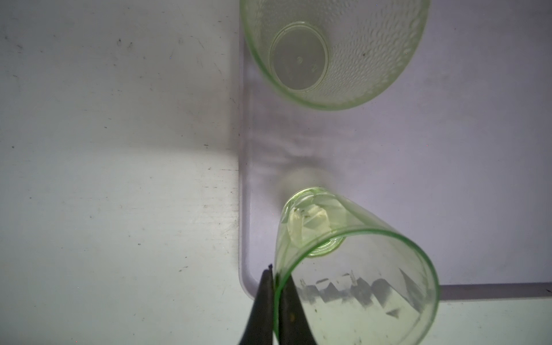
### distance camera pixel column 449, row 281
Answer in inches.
8.1 in

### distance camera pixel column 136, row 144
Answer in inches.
6.1 in

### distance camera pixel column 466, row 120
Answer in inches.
6.6 in

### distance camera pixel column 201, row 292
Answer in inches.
7.6 in

